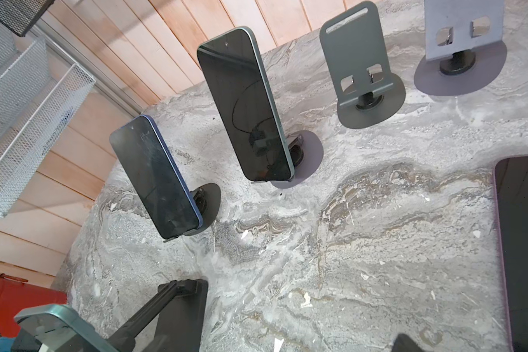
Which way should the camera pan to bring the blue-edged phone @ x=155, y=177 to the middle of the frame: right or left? Left.
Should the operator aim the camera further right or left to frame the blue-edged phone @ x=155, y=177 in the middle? Left.
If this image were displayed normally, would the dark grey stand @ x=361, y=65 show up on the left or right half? Right.
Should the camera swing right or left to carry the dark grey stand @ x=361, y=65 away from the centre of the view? Left.
